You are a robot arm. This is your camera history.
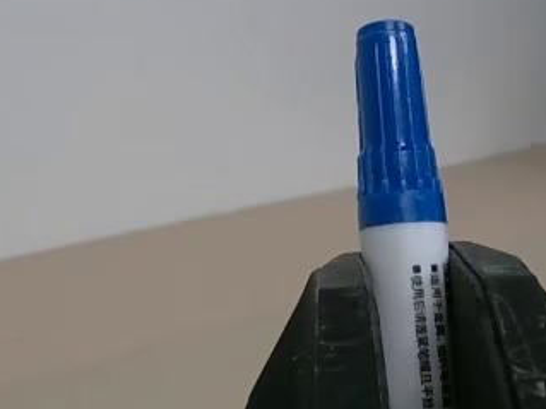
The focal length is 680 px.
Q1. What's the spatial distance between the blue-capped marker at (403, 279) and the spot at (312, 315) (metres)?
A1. 0.018 m

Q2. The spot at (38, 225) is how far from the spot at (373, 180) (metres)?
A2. 0.517 m

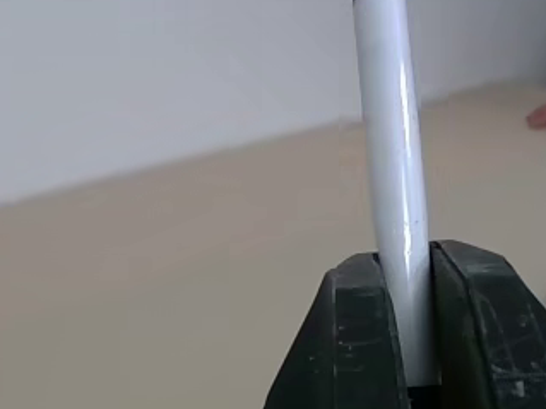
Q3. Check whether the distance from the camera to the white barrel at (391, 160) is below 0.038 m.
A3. No

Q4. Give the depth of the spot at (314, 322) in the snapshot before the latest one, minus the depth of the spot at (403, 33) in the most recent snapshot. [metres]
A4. -0.024 m

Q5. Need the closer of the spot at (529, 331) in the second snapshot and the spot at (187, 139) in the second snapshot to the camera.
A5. The spot at (529, 331) in the second snapshot

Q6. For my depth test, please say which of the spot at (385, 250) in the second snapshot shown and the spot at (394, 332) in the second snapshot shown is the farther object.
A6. The spot at (385, 250) in the second snapshot shown

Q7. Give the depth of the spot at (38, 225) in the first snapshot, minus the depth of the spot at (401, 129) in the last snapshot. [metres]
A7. 0.475 m

